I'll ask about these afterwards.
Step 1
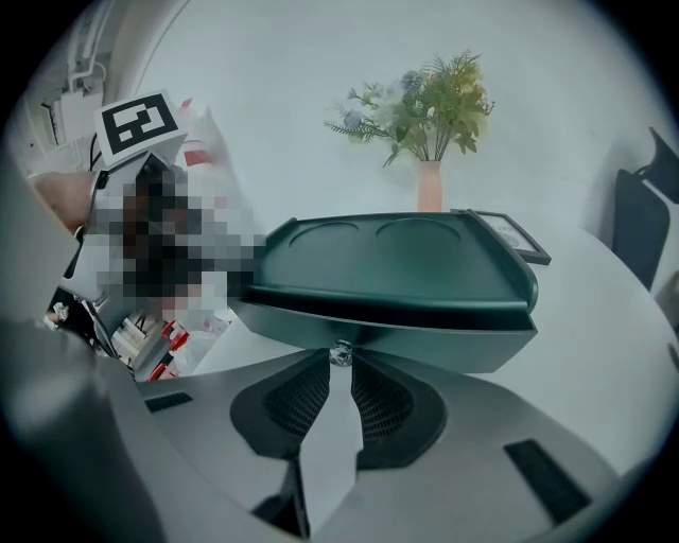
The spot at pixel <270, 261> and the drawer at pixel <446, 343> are 16.9 cm apart.
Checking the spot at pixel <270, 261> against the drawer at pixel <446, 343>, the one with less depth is the drawer at pixel <446, 343>.
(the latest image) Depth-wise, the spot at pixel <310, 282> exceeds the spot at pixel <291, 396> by 5.7 cm.
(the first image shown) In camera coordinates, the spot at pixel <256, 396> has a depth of 4.8 cm.
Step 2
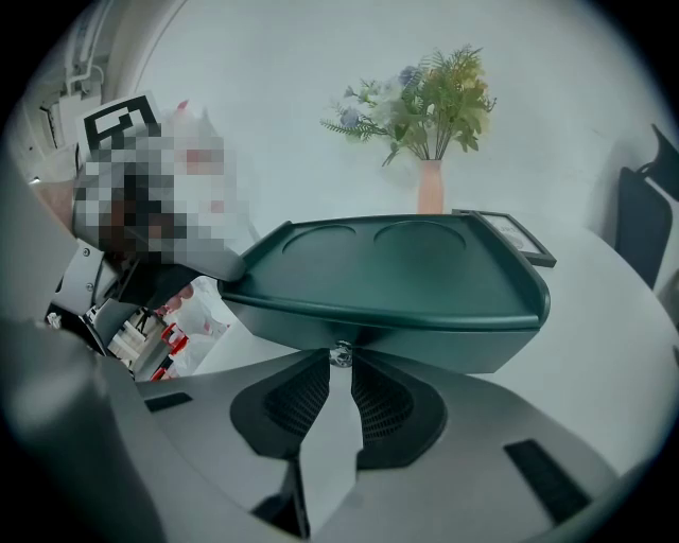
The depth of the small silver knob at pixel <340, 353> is 10.9 cm.
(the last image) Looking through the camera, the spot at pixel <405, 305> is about 8.3 cm away.
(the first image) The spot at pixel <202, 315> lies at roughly 93.0 cm from the camera.
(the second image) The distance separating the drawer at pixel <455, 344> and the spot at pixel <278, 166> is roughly 59.4 cm.
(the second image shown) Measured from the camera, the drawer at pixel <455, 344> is 7.5 cm away.
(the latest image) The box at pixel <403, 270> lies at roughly 10.6 cm from the camera.
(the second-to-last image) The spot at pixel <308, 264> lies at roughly 14.4 cm from the camera.
